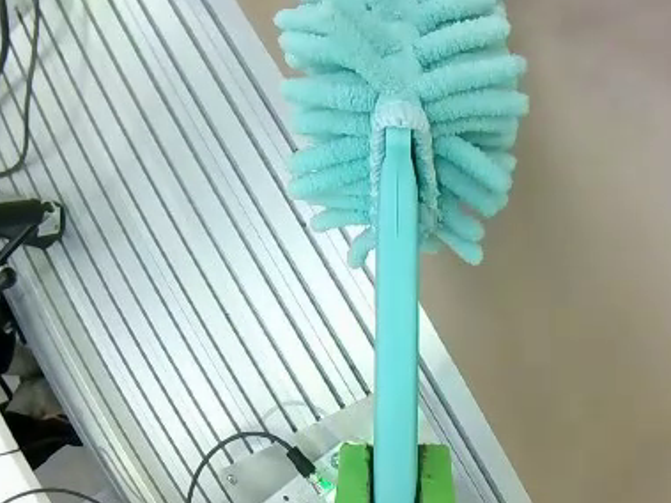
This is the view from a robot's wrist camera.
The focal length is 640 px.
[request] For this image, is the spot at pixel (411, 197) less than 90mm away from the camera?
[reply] no
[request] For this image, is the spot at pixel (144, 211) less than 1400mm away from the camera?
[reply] yes
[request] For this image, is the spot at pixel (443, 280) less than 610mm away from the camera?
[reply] yes
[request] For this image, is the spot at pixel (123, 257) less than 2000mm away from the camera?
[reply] yes
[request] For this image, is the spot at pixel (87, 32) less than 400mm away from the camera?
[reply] no
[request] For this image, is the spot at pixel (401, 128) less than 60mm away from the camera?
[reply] no
